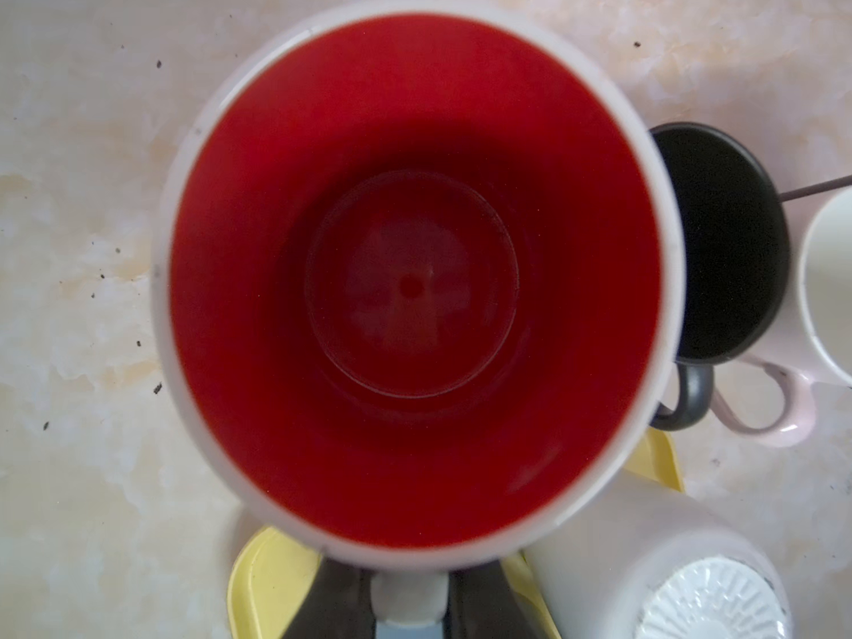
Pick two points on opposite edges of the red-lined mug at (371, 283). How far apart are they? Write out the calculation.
Physical size ≈ 8.5 cm
Endpoints: (154, 283), (684, 283)
Size in pixels = 684 − 154 = 530 px
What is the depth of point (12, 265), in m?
0.200
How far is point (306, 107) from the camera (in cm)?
7.4
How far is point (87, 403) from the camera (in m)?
0.202
